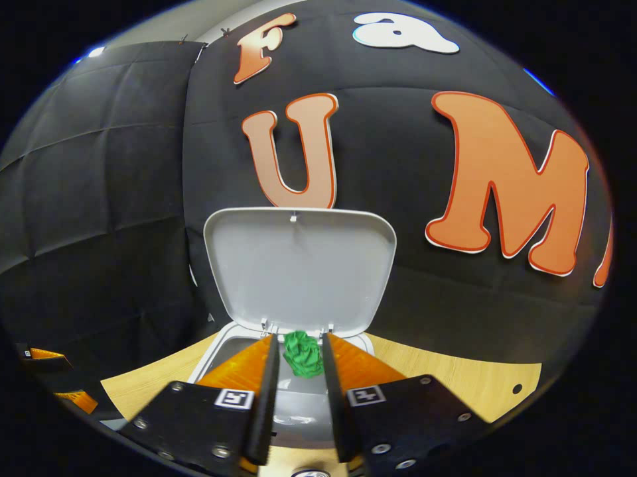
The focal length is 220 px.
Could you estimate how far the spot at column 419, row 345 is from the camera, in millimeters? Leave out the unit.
423
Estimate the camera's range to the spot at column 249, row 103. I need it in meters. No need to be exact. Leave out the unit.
0.43
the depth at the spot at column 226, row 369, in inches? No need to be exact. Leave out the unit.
4
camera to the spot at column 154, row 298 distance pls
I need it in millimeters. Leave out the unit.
615
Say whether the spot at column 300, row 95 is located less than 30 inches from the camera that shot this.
Yes.
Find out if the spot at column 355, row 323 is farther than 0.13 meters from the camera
Yes.
